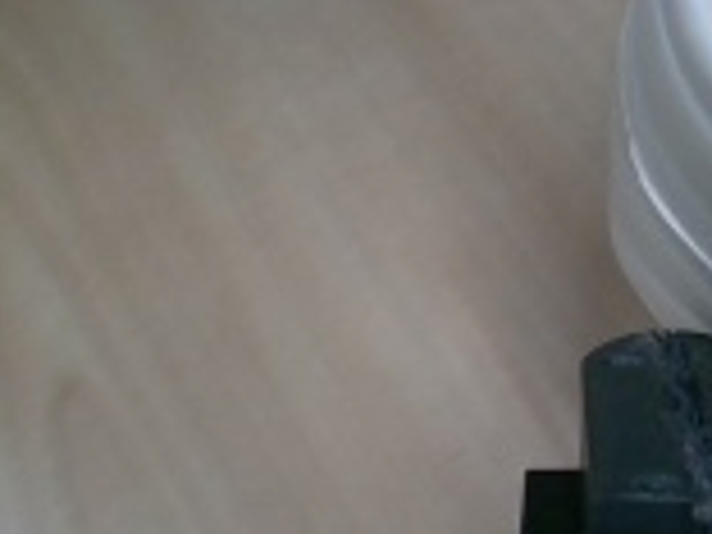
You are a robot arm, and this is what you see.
[request] Depth of the surface at (198, 403) from the viewer? In inches, please.
[reply] Its depth is about 6.1 inches.
[request] What's the camera's distance to the surface at (335, 267)? In inches, please.
[reply] It's roughly 6.3 inches from the lens.
[request] What distance is the surface at (440, 335) from the camera at? In inches, please.
[reply] About 5.9 inches.
